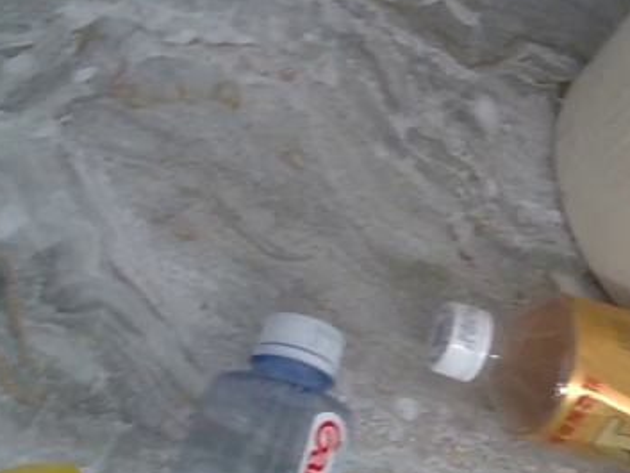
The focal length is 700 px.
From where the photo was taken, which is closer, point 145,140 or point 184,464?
point 184,464

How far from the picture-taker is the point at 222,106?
1.109 ft

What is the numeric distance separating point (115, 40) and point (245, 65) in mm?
59

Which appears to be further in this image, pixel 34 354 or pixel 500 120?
pixel 500 120

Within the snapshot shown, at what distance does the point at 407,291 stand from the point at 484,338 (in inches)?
2.33

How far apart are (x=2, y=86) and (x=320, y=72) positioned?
0.464ft

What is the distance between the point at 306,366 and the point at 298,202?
97mm

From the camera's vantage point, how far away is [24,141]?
308mm

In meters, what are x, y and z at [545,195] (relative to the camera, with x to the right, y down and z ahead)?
(0.126, -0.023, 0.370)

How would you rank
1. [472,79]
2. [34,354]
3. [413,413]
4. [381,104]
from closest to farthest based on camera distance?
[34,354]
[413,413]
[381,104]
[472,79]

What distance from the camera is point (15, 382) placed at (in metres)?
0.272

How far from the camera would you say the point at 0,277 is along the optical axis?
0.933ft

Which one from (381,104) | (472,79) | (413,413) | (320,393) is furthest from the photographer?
(472,79)

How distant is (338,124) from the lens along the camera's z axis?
351 millimetres

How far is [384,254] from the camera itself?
331 millimetres

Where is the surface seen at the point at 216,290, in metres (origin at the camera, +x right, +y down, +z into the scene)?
(-0.040, 0.022, 0.304)

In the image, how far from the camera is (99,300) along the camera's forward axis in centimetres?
29.0

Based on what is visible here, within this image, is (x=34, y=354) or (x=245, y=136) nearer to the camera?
(x=34, y=354)

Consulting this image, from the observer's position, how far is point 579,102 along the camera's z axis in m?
0.366

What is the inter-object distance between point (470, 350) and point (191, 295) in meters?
0.116

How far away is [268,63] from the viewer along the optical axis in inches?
13.95

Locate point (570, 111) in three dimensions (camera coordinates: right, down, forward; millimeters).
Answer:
(141, -70, 373)

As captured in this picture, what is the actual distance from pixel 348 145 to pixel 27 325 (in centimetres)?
16.1
